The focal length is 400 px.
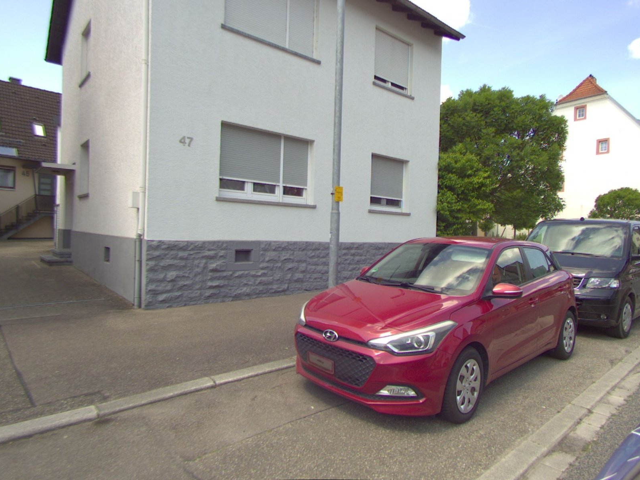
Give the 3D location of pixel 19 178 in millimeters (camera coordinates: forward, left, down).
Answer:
(23232, 17418, -3457)

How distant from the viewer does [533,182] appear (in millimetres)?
12375

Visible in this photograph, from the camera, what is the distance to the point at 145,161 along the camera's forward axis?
21.4 feet

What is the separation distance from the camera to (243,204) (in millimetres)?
7593

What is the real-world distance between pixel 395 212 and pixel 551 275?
5811 millimetres

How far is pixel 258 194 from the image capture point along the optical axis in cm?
802

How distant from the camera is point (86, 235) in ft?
32.5

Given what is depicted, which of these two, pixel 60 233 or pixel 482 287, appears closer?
pixel 482 287

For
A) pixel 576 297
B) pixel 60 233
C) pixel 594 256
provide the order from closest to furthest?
pixel 576 297, pixel 594 256, pixel 60 233

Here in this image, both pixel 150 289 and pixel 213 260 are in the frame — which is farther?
pixel 213 260

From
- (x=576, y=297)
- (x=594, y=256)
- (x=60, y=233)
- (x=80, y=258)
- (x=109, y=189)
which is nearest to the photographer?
(x=576, y=297)

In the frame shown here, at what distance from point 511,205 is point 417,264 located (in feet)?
31.5

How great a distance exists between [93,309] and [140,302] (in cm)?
69

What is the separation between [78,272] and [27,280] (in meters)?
1.24

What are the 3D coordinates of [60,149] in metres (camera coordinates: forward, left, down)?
(13.09, 8.49, -2.85)

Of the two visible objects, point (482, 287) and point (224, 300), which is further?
point (224, 300)

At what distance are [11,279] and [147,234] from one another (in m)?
4.68

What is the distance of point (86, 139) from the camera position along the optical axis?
10.1 metres

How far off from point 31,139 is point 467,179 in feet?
81.9

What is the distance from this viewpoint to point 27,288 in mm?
7872

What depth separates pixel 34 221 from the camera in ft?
78.1

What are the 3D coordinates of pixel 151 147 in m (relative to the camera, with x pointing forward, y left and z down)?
(6.51, 2.74, -1.46)

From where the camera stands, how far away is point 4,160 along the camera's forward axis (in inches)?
895
